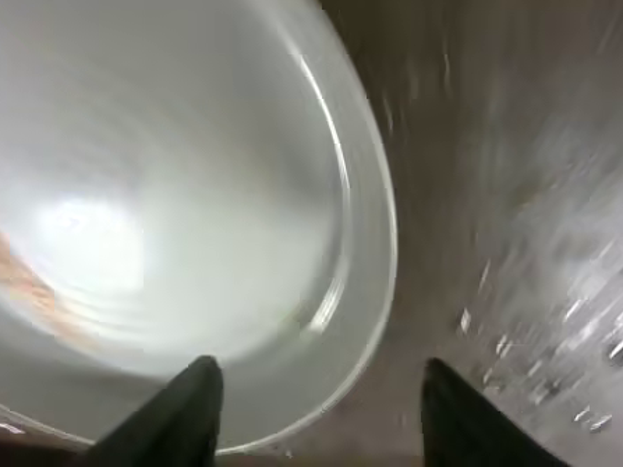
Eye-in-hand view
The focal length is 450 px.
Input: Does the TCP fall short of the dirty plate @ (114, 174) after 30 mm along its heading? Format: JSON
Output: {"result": true}
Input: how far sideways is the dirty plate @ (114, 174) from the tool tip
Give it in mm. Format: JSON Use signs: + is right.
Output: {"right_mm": -59}
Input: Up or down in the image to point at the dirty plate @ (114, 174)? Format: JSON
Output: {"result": "up"}
